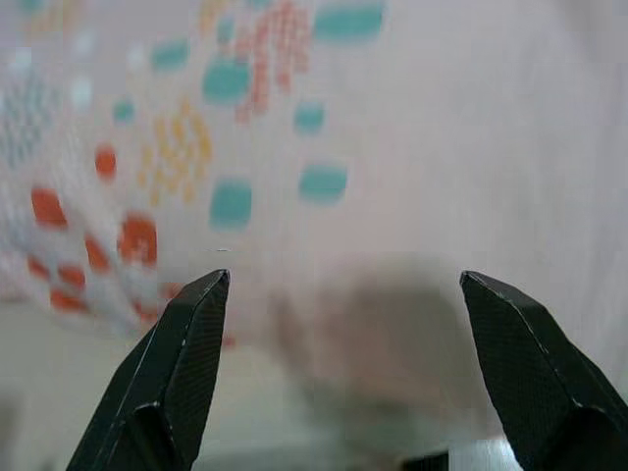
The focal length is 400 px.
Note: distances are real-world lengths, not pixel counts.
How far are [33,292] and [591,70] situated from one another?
396 millimetres

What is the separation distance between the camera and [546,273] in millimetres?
175

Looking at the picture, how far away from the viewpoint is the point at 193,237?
0.225m

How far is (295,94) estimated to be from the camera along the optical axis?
21.5cm

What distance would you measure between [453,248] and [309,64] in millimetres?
125

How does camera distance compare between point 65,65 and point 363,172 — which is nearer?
point 363,172

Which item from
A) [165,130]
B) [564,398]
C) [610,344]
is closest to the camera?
[564,398]

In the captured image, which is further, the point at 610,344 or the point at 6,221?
the point at 6,221

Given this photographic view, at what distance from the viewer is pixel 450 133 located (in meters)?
0.189

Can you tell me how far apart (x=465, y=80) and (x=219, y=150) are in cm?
13.3

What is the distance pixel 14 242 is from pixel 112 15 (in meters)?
0.182

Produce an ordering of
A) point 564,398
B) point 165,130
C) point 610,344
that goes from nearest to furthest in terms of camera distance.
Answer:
point 564,398 < point 610,344 < point 165,130

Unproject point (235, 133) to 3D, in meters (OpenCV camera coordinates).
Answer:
(-0.043, -0.053, 0.221)

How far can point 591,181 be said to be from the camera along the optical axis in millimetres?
179

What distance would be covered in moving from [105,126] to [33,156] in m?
0.062

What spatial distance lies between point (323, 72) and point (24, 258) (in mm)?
261

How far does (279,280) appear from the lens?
0.205 metres

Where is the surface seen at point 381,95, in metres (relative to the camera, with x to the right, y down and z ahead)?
(0.034, -0.068, 0.202)

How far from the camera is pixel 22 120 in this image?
276 millimetres

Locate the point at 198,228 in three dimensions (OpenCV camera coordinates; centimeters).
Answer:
(-6.5, 0.0, 22.3)

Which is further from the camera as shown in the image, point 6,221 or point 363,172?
point 6,221

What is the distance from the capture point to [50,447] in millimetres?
363

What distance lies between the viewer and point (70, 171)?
259 mm
